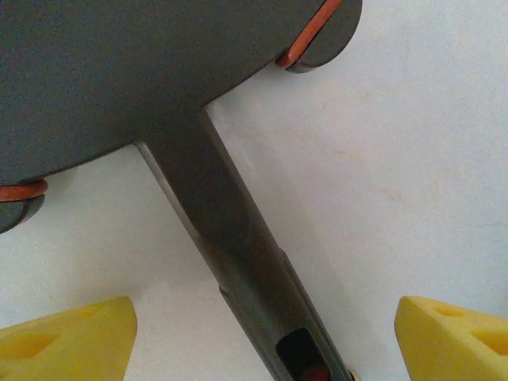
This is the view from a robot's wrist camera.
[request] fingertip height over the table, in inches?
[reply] about 0.7 inches
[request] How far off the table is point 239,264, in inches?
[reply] about 0.9 inches
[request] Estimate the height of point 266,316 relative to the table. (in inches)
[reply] about 0.9 inches
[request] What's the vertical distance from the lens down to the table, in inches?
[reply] about 3.8 inches
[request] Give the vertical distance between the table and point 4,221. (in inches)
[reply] about 0.6 inches
